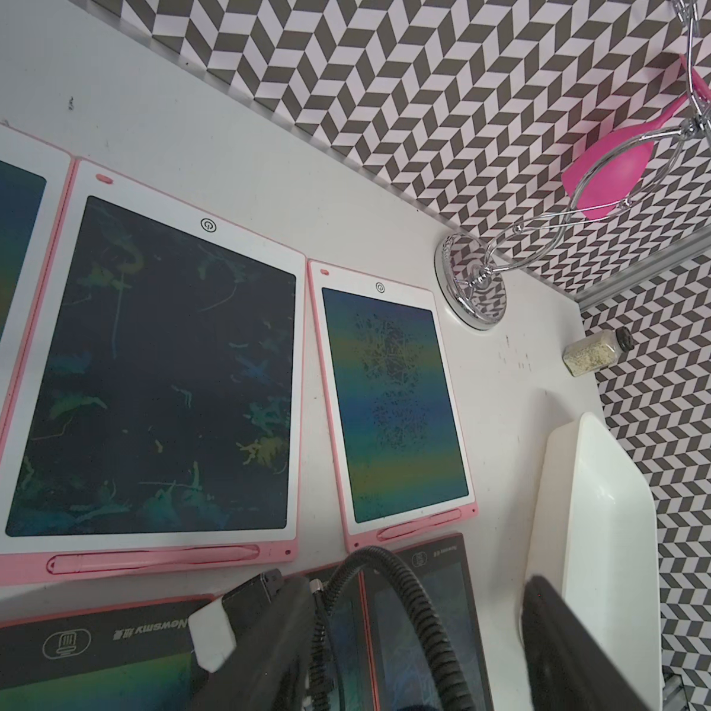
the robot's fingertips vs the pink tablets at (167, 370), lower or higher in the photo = Lower.
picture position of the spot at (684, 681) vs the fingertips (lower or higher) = Lower.
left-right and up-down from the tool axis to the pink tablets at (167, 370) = Left: 178 millimetres, then down: 50 millimetres.
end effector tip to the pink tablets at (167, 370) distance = 287 millimetres.
